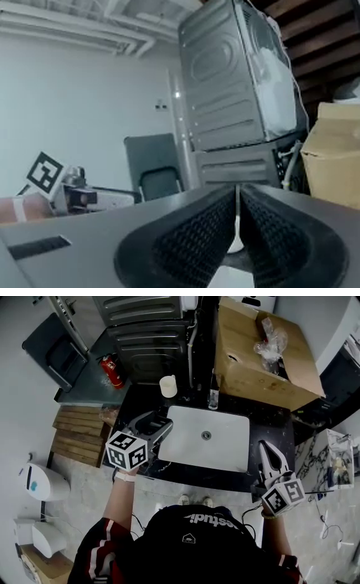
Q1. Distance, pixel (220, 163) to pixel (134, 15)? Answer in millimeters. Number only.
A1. 2000

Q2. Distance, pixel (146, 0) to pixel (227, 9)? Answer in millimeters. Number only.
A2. 1588

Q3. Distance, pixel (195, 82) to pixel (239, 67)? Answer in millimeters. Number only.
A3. 316

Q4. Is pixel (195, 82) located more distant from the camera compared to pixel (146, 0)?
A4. No.

